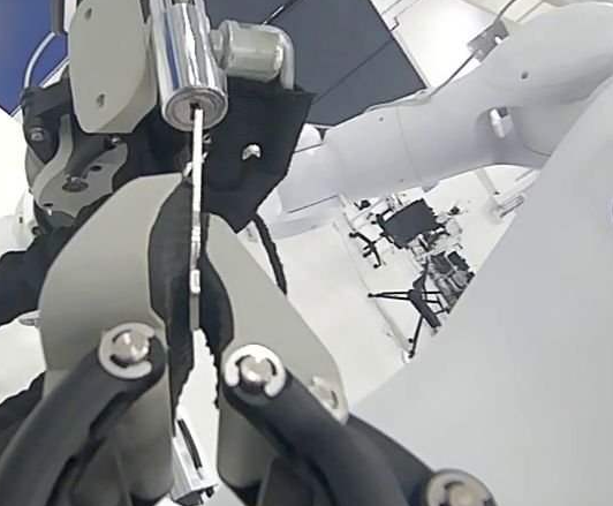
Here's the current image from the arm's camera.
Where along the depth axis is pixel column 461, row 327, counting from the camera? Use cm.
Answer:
42.9 cm
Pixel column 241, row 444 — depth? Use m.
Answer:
0.090 m
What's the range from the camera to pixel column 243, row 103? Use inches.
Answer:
7.0 in
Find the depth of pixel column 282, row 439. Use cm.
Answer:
8.1 cm
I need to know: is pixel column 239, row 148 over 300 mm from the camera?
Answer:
no
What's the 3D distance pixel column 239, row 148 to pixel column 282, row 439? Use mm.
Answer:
128 mm
